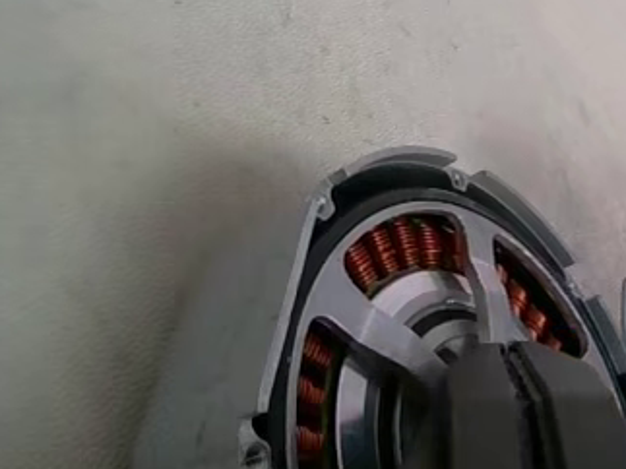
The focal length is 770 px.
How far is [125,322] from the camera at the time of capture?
4.45 inches

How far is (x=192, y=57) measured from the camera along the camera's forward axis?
14.1cm

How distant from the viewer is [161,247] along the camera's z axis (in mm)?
122

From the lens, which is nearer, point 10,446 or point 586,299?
point 10,446

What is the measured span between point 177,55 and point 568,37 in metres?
0.181

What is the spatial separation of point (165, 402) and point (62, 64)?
55mm

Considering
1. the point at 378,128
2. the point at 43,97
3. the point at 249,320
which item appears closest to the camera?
the point at 249,320

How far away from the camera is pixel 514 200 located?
0.141 metres

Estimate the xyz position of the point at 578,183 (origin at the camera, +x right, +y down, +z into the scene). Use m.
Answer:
(0.086, -0.017, 0.239)

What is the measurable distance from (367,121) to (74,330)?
0.086m

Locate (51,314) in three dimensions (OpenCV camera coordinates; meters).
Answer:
(-0.034, 0.011, 0.106)

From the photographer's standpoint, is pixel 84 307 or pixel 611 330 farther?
pixel 611 330

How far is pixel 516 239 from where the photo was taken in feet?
0.456

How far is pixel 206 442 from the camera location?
0.289ft

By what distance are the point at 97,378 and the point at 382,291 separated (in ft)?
0.140

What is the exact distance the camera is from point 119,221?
11.8 cm

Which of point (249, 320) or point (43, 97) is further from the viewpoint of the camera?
point (43, 97)

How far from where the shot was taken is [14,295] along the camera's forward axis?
10.4 centimetres

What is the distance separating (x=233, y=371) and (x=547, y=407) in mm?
37

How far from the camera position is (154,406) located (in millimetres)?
106

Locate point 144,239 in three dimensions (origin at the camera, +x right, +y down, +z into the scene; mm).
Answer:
(-25, 1, 120)

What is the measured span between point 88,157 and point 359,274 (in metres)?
0.044

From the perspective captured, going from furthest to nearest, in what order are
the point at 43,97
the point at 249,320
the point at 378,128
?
the point at 378,128 > the point at 43,97 > the point at 249,320
